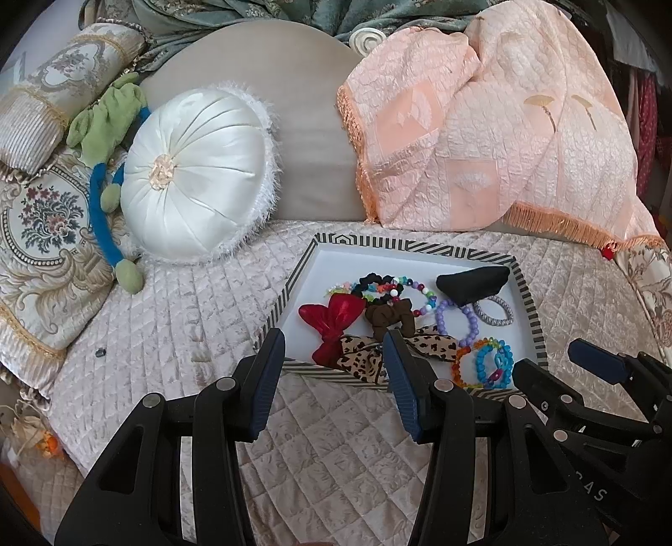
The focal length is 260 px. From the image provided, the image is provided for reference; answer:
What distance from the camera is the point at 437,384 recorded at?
7.6 centimetres

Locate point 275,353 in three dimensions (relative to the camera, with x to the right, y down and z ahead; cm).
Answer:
(-2.3, 3.2, 10.1)

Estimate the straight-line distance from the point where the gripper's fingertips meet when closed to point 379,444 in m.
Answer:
0.154

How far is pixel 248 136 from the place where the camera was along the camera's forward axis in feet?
1.286

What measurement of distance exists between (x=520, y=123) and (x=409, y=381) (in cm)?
52.3

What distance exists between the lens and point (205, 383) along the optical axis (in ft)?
0.867

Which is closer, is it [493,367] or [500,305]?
[493,367]

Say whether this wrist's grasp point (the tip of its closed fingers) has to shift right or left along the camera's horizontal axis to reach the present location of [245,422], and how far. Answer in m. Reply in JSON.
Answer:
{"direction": "left", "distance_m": 0.025}

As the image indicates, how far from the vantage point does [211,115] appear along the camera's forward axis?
0.364m

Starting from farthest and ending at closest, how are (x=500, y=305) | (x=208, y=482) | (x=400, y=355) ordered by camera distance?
(x=500, y=305) > (x=400, y=355) > (x=208, y=482)

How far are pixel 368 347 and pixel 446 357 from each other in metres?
0.086

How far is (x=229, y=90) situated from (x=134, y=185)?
0.923 ft

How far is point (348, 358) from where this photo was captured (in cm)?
23.9

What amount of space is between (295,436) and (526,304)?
1.081 ft

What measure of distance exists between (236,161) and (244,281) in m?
0.204

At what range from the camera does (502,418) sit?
6.1 cm

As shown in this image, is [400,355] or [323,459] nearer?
[400,355]

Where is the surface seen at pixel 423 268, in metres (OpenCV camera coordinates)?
(0.140, -0.011, 0.384)

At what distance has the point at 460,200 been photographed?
42.9 cm

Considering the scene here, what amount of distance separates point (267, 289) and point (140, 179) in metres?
0.367

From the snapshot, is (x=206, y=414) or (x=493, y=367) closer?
(x=206, y=414)

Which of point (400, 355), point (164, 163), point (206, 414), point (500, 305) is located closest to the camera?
point (206, 414)

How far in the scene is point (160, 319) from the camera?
0.351 meters

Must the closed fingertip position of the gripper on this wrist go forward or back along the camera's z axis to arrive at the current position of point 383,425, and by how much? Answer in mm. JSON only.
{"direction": "forward", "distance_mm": 91}

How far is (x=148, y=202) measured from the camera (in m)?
0.400

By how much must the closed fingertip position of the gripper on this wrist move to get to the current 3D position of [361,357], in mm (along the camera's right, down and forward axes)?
(29, 47, 119)

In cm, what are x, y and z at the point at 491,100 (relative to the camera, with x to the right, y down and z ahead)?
(31.2, -34.5, 35.1)
